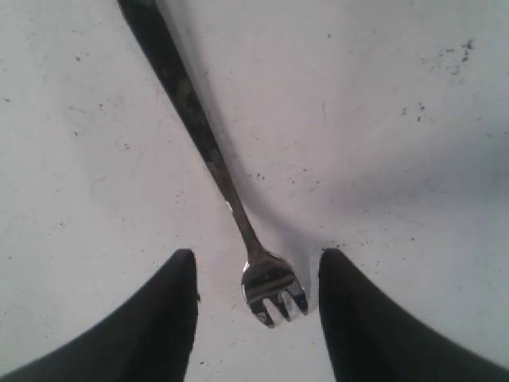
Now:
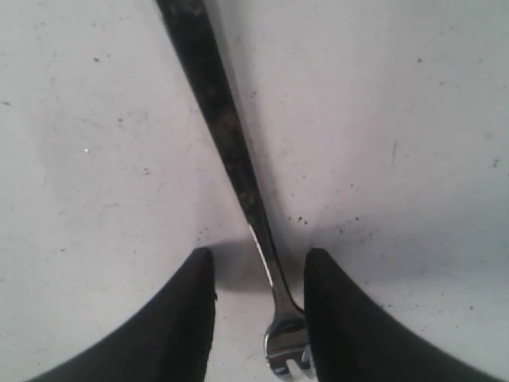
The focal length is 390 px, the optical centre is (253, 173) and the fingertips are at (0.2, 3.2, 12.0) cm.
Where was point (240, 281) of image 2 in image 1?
[215, 237]
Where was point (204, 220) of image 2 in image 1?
[179, 185]
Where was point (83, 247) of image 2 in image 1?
[79, 220]
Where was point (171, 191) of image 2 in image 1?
[149, 162]
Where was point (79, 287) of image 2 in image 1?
[78, 258]
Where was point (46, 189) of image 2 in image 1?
[44, 170]
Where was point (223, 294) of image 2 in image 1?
[203, 252]
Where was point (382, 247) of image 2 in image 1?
[329, 192]
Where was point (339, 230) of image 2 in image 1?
[291, 181]
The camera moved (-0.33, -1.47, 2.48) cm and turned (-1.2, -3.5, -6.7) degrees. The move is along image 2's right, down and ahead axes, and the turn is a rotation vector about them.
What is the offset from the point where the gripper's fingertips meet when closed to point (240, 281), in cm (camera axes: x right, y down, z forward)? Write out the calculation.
Same point in image 1: (215, 237)
Lens distortion: small
With the camera's turn undone = (215, 237) rotated by (1.2, 3.5, 6.7) degrees = (232, 225)
Parallax in y = 225 - 281 = -56 px
Pixels from centre = 225 - 173 = 52 px
Depth = (focal length × move down - pixels from centre × move ahead) / parallax = (390 × (-1.47) - 52 × 2.48) / (-56) = (-573.3 - 128.96) / (-56) = -702.26 / (-56) = 12.5 cm
Right of the camera = (x - centre x) × depth / focal length = (240 - 253) × 12.5 / 390 = -0.4 cm
Down from the camera = (y - centre y) × depth / focal length = (281 - 173) × 12.5 / 390 = 3.5 cm
Offset = (right, down, depth) - fingertips = (-0.4, 3.5, 12.5) - (0.2, 3.2, 12.0) = (-0.6, 0.3, 0.5) cm
Between the fingers? yes
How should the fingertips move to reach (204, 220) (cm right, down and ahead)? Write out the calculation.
Same point in image 1: (179, 185)
Lens distortion: small
With the camera's turn undone = (179, 185) rotated by (1.2, 3.5, 6.7) degrees = (203, 170)
Parallax in y = 170 - 220 = -50 px
Pixels from centre = 170 - 173 = -3 px
Depth = (focal length × move down - pixels from centre × move ahead) / parallax = (390 × (-1.47) - (-3) × 2.48) / (-50) = (-573.3 - (-7.44)) / (-50) = -565.86 / (-50) = 11.3 cm
Right of the camera = (x - centre x) × depth / focal length = (204 - 253) × 11.3 / 390 = -1.4 cm
Down from the camera = (y - centre y) × depth / focal length = (220 - 173) × 11.3 / 390 = 1.4 cm
Offset = (right, down, depth) - fingertips = (-1.4, 1.4, 11.3) - (0.2, 3.2, 12.0) = (-1.6, -1.8, -0.7) cm
Between the fingers? no
